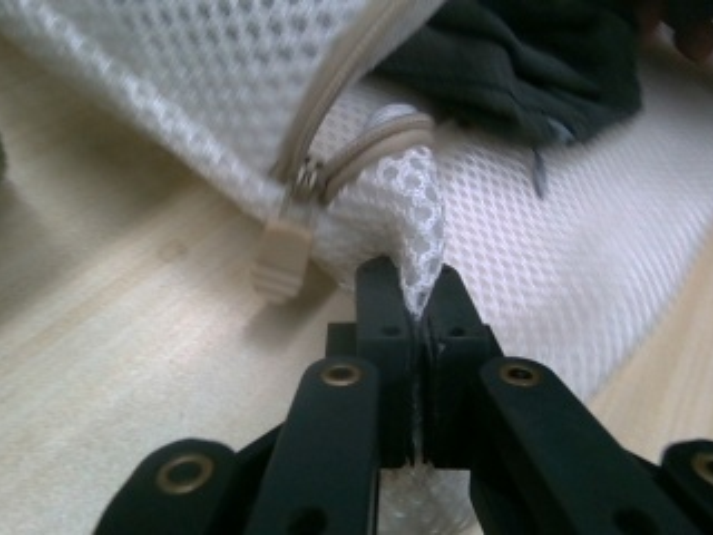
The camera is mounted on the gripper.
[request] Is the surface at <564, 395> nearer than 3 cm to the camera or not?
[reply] No
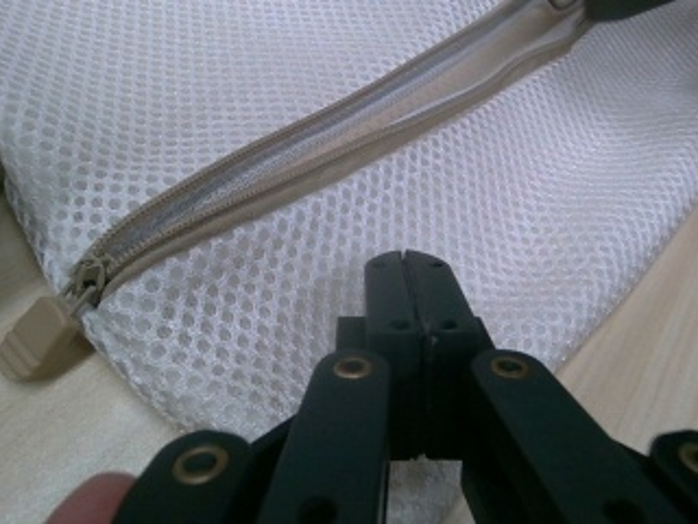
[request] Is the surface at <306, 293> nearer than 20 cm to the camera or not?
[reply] Yes
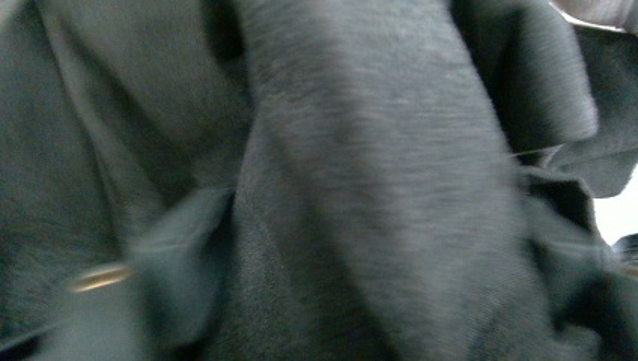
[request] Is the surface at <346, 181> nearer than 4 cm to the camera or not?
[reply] No
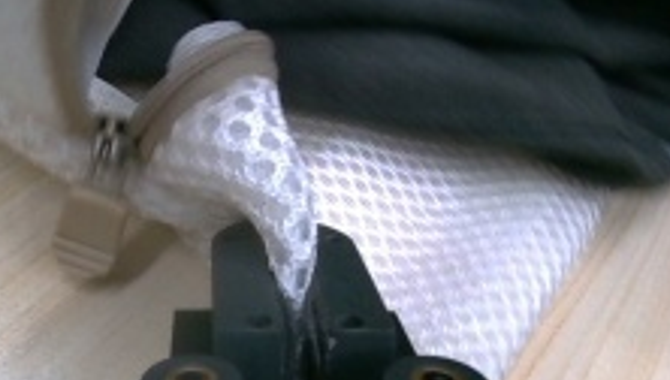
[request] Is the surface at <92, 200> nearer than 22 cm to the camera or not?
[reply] Yes
